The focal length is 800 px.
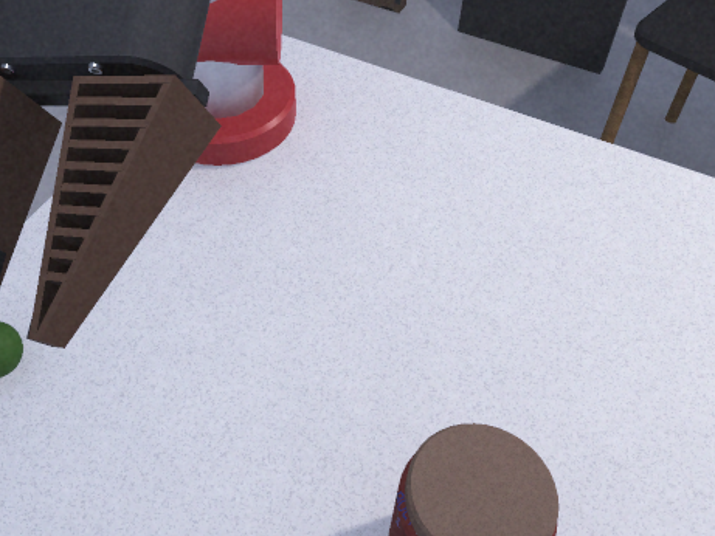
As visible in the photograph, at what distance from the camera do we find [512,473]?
1.426 ft

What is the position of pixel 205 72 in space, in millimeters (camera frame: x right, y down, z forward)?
(-131, -169, 675)

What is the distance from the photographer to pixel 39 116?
262 millimetres

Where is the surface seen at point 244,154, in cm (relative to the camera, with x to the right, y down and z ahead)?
(-10.3, -10.4, 71.8)

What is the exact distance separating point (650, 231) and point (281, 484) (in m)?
0.379

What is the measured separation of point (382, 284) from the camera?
653 millimetres

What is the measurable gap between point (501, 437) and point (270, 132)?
380mm

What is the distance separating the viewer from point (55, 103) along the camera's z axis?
25.7 centimetres

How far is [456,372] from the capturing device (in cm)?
60.6

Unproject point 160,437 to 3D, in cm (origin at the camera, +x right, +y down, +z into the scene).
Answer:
(-13.9, 12.0, 56.0)

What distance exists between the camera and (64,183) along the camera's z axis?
230mm

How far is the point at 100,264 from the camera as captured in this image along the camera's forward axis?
0.765 ft

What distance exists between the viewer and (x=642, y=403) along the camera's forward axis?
59.9cm

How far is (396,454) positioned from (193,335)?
0.585ft

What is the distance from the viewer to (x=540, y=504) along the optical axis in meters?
0.425
